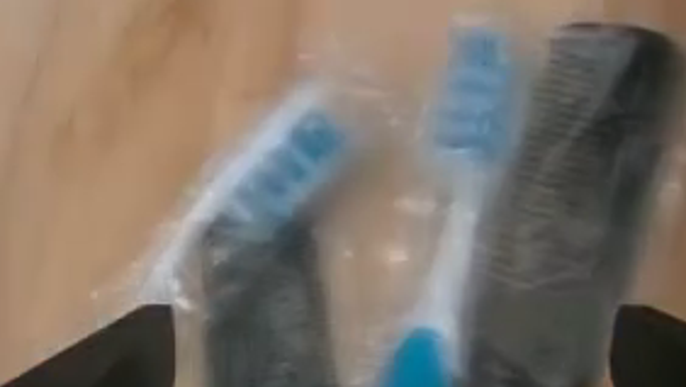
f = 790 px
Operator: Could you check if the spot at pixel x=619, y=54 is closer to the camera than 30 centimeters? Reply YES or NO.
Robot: YES
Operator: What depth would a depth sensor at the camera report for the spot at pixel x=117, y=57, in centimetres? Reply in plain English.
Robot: The spot at pixel x=117, y=57 sits about 21.8 centimeters away.
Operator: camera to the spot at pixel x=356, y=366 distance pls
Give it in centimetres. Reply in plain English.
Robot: Its depth is about 16.8 centimeters.
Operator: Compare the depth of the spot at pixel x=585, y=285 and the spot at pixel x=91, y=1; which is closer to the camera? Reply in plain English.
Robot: the spot at pixel x=585, y=285
